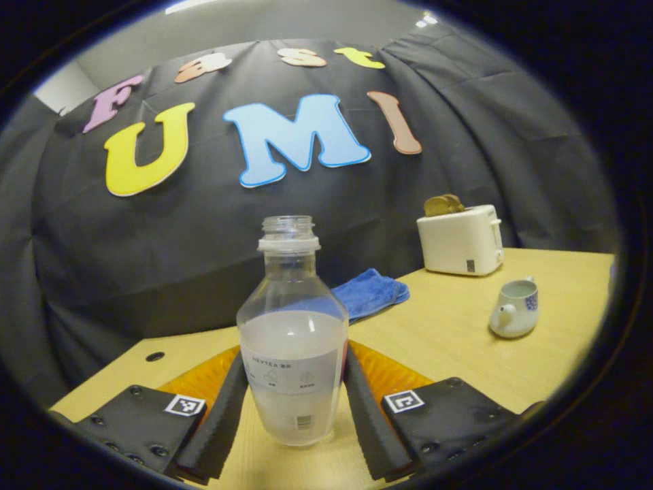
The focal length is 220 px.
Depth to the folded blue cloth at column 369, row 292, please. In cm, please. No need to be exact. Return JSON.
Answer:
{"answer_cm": 51}
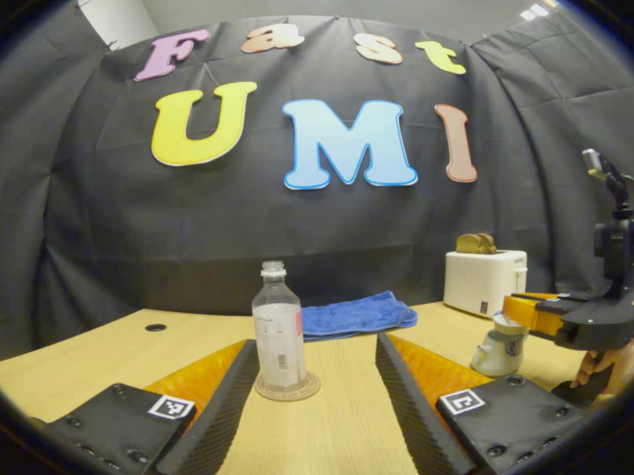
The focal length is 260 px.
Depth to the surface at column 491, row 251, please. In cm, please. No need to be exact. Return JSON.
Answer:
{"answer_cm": 53}
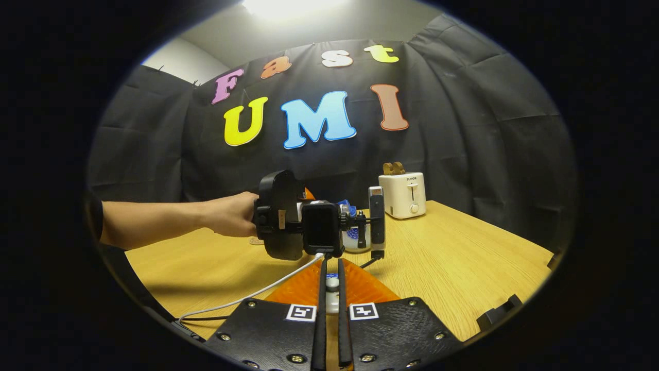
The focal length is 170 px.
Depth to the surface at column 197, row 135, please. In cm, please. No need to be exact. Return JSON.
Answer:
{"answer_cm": 75}
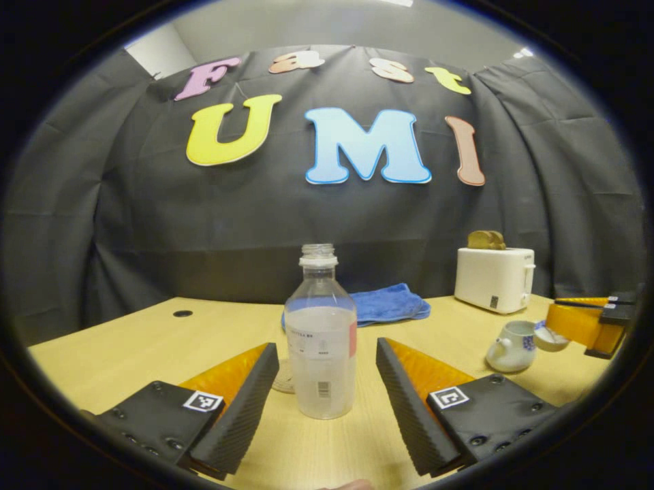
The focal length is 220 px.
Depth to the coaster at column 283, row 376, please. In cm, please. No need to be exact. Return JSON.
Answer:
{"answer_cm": 25}
